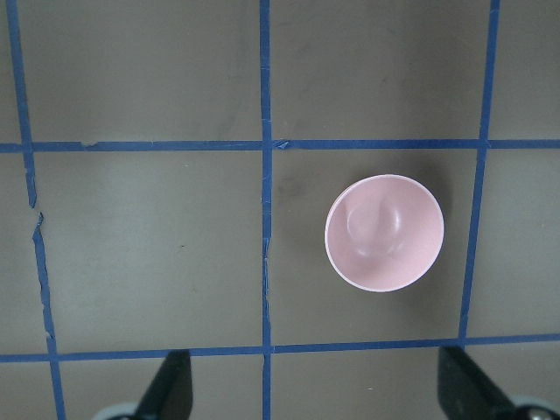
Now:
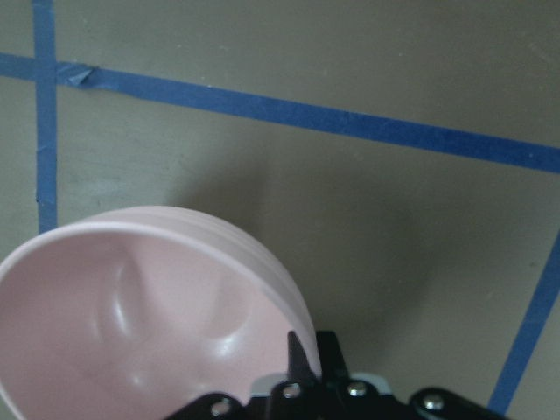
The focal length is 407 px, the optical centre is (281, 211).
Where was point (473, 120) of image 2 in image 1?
[437, 135]
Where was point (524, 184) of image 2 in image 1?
[460, 155]
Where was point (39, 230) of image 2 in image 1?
[263, 216]
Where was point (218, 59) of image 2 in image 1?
[340, 129]
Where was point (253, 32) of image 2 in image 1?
[353, 117]
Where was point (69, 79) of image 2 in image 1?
[278, 146]
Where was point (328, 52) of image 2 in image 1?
[382, 119]
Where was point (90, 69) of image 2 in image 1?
[287, 141]
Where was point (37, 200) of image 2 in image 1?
[261, 203]
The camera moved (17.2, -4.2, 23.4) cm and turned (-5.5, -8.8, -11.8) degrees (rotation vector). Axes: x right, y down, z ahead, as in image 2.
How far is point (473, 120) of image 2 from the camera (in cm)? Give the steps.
Match in image 1: (437, 135)
Lens distortion: small
With the camera's turn undone = (437, 135) rotated by (5.5, 8.8, 11.8) degrees = (536, 130)
Parallax in x = 536 - 473 = 63 px
Pixels from centre = 536 - 281 = 255 px
Depth = (focal length * move right - pixels from centre * move ahead) / parallax = (407 * 17.2 - 255 * 23.4) / 63 = (7000.4 - 5967) / 63 = 1033.4 / 63 = 16.4 cm
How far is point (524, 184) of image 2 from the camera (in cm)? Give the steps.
Match in image 1: (460, 155)
Lens distortion: small
With the camera's turn undone = (460, 155) rotated by (5.5, 8.8, 11.8) degrees = (557, 157)
Parallax in x = 557 - 524 = 33 px
Pixels from centre = 557 - 281 = 276 px
Depth = (focal length * move right - pixels from centre * move ahead) / parallax = (407 * 17.2 - 276 * 23.4) / 33 = (7000.4 - 6458.4) / 33 = 542 / 33 = 16.4 cm
